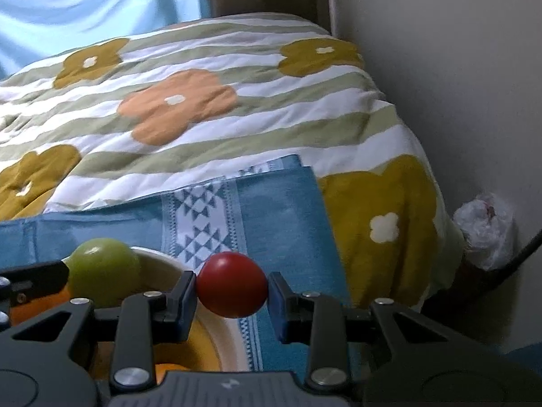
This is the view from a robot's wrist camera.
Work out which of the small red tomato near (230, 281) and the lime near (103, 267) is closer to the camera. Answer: The small red tomato
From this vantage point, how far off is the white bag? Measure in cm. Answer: 53.0 cm
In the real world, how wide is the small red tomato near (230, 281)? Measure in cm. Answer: 2.9 cm
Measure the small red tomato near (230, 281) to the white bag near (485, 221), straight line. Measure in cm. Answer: 65.4 cm
